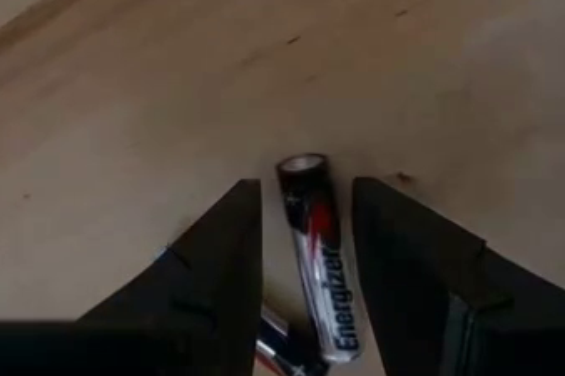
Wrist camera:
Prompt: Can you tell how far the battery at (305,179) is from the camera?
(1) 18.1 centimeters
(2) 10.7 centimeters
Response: 2

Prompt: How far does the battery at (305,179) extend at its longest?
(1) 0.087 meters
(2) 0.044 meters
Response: 2

